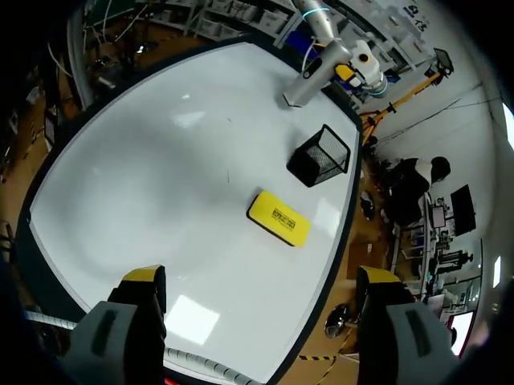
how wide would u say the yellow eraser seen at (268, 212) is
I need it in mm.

54mm

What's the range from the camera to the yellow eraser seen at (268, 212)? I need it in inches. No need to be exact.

10in

